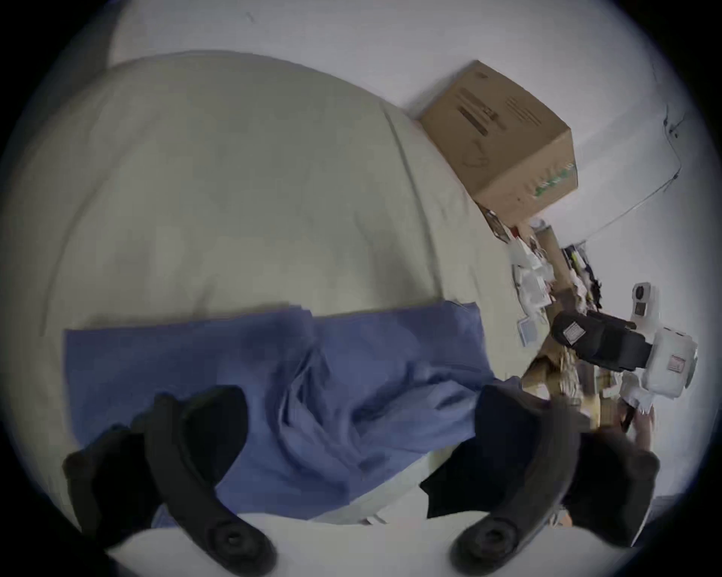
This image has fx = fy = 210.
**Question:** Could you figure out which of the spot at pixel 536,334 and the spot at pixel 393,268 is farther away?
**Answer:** The spot at pixel 536,334

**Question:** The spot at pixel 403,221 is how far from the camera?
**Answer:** 0.304m

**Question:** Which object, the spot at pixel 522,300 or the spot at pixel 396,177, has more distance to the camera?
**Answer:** The spot at pixel 522,300

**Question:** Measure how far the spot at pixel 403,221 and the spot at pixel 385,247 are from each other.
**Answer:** 0.077m

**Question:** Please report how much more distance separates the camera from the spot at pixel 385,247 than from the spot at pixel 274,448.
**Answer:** 0.147m

